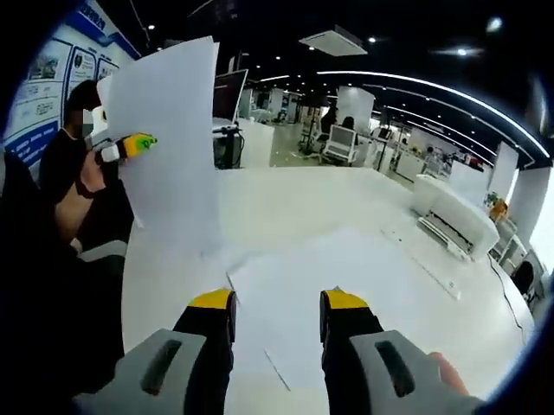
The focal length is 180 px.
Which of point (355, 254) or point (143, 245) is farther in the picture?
point (355, 254)

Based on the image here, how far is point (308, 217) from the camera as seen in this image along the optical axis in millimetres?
430

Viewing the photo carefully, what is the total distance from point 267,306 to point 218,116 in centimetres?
75.9

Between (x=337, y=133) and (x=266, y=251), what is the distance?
2.87 metres

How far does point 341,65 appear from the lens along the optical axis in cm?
329.3

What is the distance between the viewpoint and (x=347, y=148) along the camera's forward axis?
2685 millimetres

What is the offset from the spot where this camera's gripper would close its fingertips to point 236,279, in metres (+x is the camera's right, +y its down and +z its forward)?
(-0.072, 0.049, 0.125)

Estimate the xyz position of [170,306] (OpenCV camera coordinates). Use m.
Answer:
(-0.143, 0.130, 0.189)

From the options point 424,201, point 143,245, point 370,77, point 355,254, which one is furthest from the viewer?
point 370,77

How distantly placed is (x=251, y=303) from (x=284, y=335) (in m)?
0.06

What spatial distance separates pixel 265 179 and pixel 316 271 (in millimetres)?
376

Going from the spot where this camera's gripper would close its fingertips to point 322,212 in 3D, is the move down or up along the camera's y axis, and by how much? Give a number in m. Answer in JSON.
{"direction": "up", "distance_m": 0.049}

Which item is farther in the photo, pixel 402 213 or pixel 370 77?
pixel 370 77

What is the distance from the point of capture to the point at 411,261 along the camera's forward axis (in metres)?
0.33

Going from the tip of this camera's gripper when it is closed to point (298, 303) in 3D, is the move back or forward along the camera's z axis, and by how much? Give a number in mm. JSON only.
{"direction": "forward", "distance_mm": 103}

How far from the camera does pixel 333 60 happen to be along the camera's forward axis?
3.14 m

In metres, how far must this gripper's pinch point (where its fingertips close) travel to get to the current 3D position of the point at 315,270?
0.18

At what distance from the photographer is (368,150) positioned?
2.95 m

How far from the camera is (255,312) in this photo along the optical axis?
0.21m

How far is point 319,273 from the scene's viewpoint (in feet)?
0.93

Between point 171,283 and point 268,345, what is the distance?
0.530 feet

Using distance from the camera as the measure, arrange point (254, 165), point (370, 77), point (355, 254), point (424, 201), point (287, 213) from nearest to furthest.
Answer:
point (355, 254)
point (287, 213)
point (424, 201)
point (254, 165)
point (370, 77)

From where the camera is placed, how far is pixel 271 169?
0.68m

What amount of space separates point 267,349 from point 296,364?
40 millimetres

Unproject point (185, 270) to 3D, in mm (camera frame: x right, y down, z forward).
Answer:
(-142, 94, 247)

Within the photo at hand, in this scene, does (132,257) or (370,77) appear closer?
(132,257)

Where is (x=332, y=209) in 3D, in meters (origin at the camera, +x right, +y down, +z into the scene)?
(0.151, -0.001, 0.480)
